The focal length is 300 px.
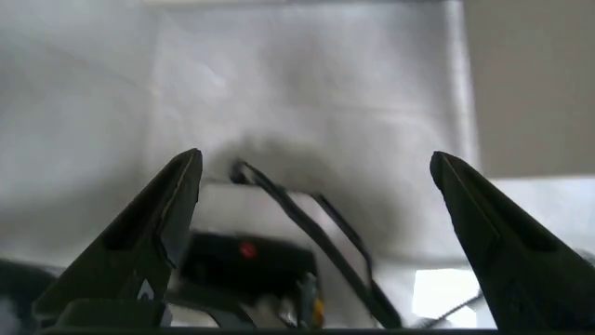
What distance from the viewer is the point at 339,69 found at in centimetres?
79.7

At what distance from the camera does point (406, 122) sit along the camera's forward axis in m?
0.752

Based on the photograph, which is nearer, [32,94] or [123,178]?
[32,94]

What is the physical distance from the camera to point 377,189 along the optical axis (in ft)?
2.537

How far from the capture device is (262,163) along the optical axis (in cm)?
85.9

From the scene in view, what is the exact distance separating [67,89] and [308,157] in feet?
1.937

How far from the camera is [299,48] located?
824mm

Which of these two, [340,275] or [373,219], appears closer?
[340,275]

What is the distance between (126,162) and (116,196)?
10.5 centimetres

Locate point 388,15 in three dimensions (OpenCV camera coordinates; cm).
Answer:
(22.4, -37.8, 75.8)

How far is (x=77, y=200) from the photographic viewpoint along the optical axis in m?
0.775

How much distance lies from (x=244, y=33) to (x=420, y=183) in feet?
2.054

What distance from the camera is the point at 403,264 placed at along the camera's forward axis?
2.495 ft

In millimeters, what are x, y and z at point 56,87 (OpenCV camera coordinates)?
(-538, -179, 675)

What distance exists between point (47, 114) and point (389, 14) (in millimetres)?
826

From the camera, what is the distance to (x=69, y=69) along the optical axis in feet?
2.275

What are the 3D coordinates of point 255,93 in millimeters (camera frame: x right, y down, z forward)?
(-120, -209, 864)

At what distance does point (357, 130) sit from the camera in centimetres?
78.4

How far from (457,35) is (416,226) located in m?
0.464

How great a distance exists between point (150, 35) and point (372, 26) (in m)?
0.627

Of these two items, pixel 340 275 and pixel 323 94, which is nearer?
pixel 340 275
